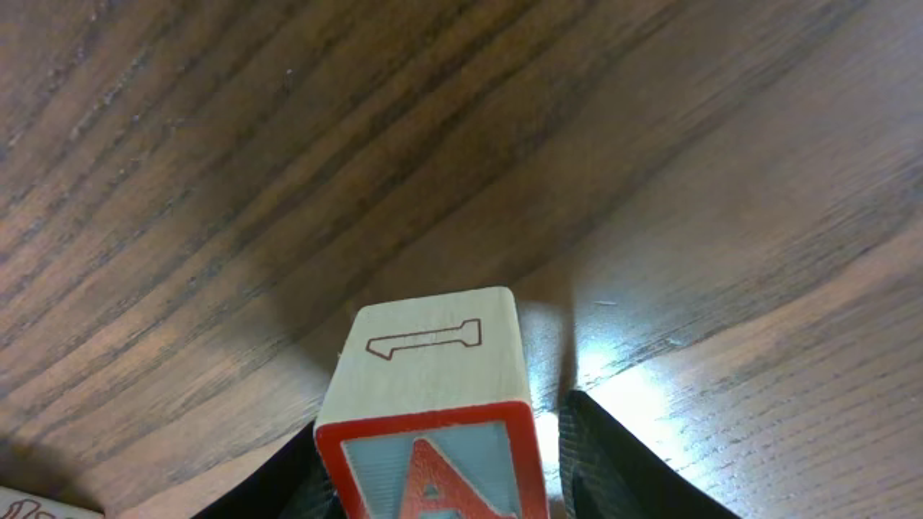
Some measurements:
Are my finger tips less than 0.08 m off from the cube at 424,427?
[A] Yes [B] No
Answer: [A] Yes
